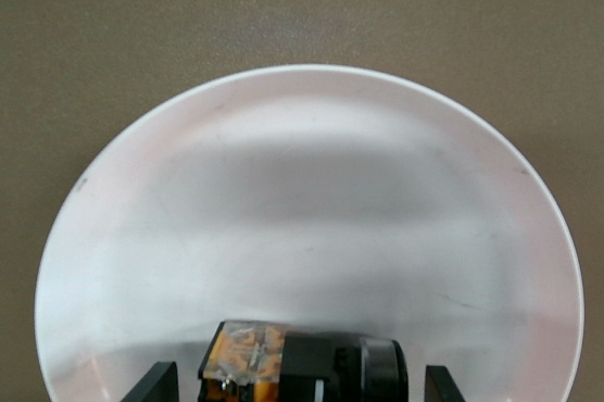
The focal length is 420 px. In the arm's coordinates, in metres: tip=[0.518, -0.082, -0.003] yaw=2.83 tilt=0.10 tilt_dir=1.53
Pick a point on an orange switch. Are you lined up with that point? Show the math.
Orange switch: at (298, 386)
Going straight down, the gripper lands at: (305, 375)
Error right in the picture: about -0.001 m
Error up in the picture: about 0.016 m (as if seen from straight overhead; perspective puts the point's pixel below the landing spot)
Picture right, in the arm's axes = (cos(yaw), sin(yaw)) = (cos(2.83), sin(2.83)) = (-0.952, 0.307)
Picture up, in the arm's axes = (-sin(yaw), cos(yaw)) = (-0.307, -0.952)
Move = error right * picture right + error up * picture up = -0.001 * (-0.952, 0.307) + 0.016 * (-0.307, -0.952) = (-0.004, -0.016) m
New position = tip + move = (0.518, -0.082) + (-0.004, -0.016) = (0.514, -0.098) m
Distance to move = sqrt((-0.004)^2 + (-0.016)^2) = 0.016 m
Lined up (within 0.02 m)? 0.016 < 0.02, so yes
